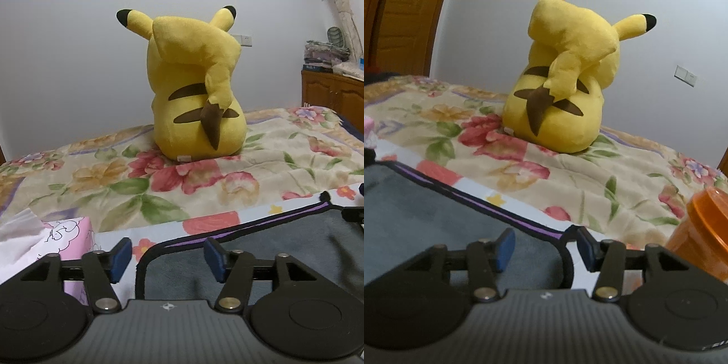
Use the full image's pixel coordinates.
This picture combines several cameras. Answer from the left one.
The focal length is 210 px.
### Which one is farther, camera-wise: the flowered bedspread at (111, 179) or the light flowered cloth at (209, 223)?
flowered bedspread

### What is the distance between the big yellow Pikachu plush at (195, 92) and point (51, 270), measured point to point? Give it in inches.
17

### Range to point (9, 131)? Give it in inches.
46

### Give me the depth of the dark grey towel at (279, 238). Give it in inches.
9

### Identify the one closer to the camera: the pink tissue pack at (66, 235) or the big yellow Pikachu plush at (195, 92).
pink tissue pack

### depth from camera for point (188, 31)
Give it in inches.
13

